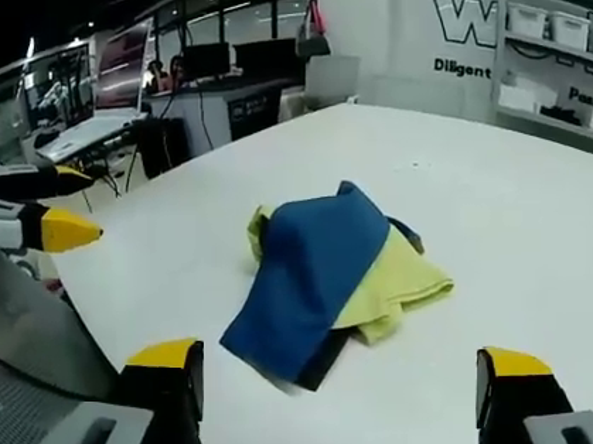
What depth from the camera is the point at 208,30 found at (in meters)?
3.874

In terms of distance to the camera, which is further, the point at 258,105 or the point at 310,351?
the point at 258,105

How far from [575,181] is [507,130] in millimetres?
442

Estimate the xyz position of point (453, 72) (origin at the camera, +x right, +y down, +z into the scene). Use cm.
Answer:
(136.2, -133.8, 213.9)

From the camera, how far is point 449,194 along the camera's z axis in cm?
45.7

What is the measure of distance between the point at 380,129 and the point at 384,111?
0.295 metres

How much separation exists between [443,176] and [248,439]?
1.750 ft

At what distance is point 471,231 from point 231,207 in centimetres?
36.5

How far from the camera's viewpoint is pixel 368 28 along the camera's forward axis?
2135 millimetres

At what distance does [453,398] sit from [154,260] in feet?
1.214

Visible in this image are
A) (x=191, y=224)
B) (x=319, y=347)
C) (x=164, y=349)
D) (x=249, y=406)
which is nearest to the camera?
(x=164, y=349)

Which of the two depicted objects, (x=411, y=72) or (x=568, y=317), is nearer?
(x=568, y=317)

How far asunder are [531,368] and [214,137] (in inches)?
96.45

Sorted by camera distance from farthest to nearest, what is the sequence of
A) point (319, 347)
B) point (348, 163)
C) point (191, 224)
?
1. point (348, 163)
2. point (191, 224)
3. point (319, 347)

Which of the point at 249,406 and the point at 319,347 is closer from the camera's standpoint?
the point at 249,406

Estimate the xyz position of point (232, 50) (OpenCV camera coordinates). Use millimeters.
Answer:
(-986, -2443, 3714)

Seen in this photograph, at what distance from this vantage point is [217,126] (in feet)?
7.274

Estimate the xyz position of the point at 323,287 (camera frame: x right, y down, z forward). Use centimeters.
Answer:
(2.3, 5.7, 25.5)

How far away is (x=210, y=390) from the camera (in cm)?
21.2

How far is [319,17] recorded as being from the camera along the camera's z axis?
222.7 cm

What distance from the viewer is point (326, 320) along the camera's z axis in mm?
242

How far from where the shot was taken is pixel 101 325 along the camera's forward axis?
269 millimetres

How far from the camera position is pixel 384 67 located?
224.3cm
